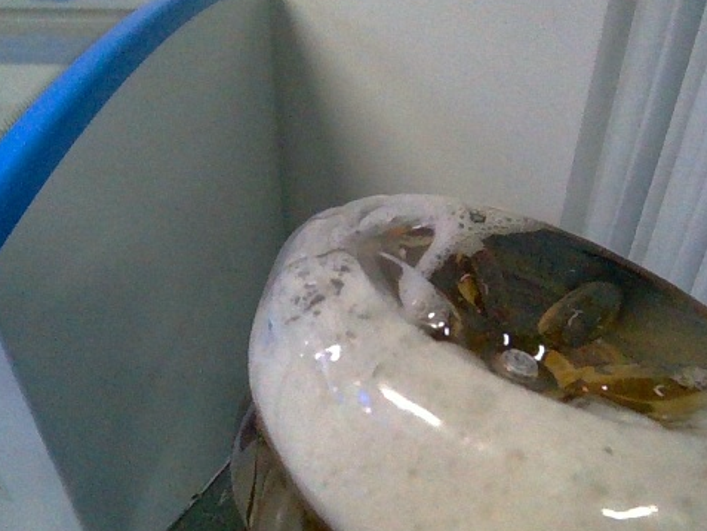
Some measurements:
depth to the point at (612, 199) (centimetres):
62.9
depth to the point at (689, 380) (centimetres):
7.0
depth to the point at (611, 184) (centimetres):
63.2
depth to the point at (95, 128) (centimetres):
35.1
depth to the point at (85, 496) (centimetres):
36.7
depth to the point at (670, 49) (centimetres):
51.0
